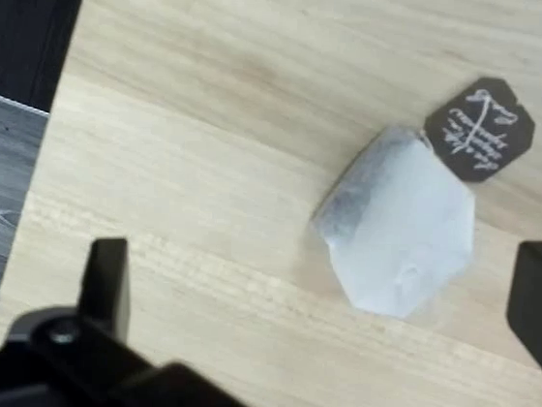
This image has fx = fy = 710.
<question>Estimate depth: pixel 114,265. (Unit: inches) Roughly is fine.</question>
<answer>5 inches.</answer>
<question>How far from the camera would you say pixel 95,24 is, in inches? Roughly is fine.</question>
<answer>8 inches.</answer>
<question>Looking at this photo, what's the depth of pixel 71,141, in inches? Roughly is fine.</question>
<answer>9 inches.</answer>
